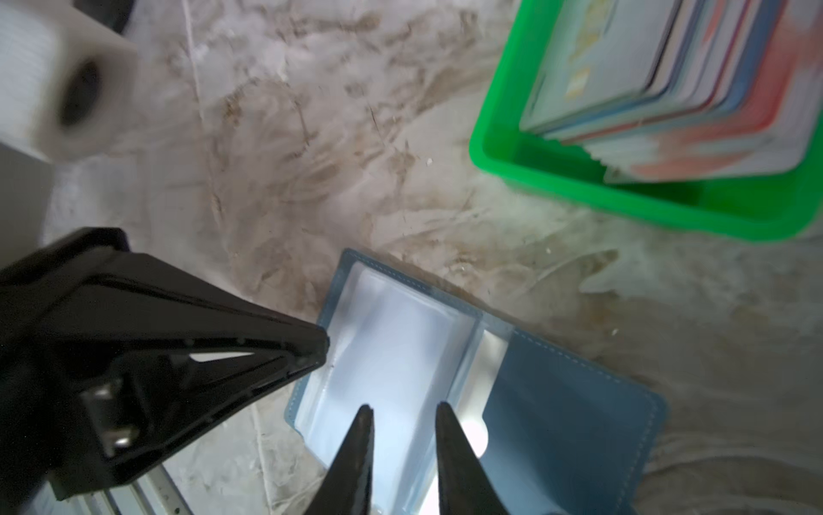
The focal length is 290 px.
### Determine whether the blue cover at (x=572, y=421) is within 30 millimetres of the end-effector fingertips.
[A] No [B] Yes
A

